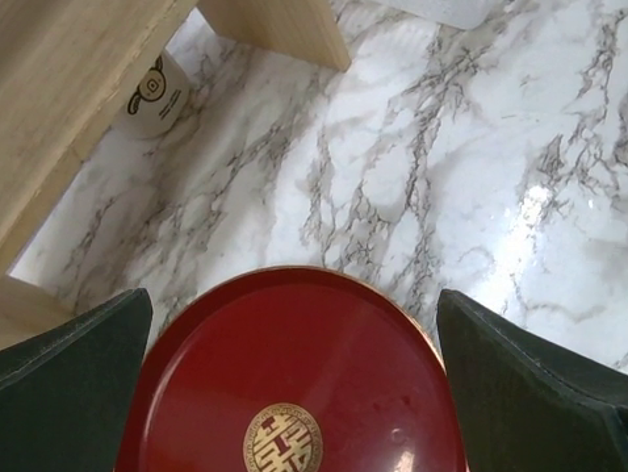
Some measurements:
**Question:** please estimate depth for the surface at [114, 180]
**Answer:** Somewhere near 61.1 cm.

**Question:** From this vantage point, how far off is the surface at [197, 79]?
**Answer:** The camera is 62.8 cm from the surface at [197, 79].

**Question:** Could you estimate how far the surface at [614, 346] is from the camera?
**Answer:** 37.7 cm.

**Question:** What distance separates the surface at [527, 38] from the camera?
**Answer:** Maybe 49.7 cm.

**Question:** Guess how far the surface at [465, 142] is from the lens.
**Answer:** Around 47.9 cm.

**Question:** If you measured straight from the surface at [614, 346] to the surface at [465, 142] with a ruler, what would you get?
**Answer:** About 21.3 cm.

